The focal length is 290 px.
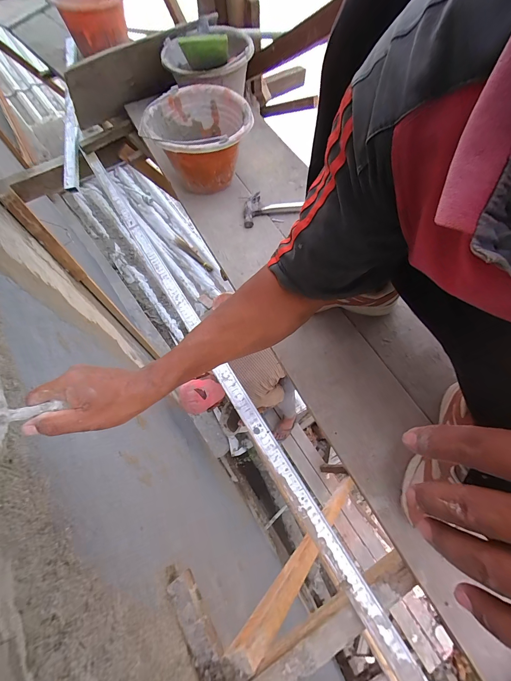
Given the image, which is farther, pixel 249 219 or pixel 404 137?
pixel 249 219

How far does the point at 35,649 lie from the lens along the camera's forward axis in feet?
0.888

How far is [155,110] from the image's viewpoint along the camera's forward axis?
0.723m

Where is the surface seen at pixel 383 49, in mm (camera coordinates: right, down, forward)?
(84, -190, 190)

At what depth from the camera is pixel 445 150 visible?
0.175m

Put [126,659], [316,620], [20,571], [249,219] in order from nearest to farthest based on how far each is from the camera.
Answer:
[20,571], [126,659], [316,620], [249,219]

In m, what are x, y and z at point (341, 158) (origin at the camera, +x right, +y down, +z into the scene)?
(0.071, -0.151, 0.241)

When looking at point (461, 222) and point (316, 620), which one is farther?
point (316, 620)

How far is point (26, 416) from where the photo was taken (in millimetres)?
309

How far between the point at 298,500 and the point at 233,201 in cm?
73.8

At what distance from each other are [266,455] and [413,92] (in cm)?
53.7

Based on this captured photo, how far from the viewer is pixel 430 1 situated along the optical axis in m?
0.160

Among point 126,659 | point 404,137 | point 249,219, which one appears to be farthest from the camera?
point 249,219

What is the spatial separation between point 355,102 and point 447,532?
28.5 cm

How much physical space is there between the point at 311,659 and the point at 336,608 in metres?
0.075

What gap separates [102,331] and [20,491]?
3.136 ft

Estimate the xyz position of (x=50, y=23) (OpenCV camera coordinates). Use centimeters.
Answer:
(-113.7, -175.7, 160.7)

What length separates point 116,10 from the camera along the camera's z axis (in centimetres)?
123.9

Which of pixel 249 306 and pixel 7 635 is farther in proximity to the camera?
pixel 249 306

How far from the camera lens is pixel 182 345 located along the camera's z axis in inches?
14.69

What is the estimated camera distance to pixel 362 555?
2.022 metres

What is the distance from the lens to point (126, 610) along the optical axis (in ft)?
1.316

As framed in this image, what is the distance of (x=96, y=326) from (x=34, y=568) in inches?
39.33
